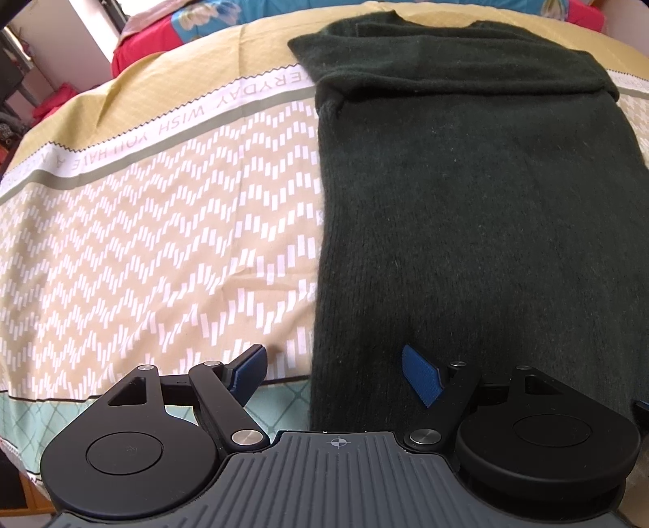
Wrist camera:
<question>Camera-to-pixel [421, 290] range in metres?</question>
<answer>0.170 m.</answer>
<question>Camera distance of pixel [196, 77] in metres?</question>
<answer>0.318 m.</answer>
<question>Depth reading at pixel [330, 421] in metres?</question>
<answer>0.148 m.</answer>
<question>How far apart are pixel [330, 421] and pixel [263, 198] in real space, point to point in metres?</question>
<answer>0.174 m.</answer>
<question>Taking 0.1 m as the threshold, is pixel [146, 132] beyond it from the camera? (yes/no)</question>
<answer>Yes.</answer>
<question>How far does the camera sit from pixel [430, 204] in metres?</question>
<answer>0.197 m.</answer>
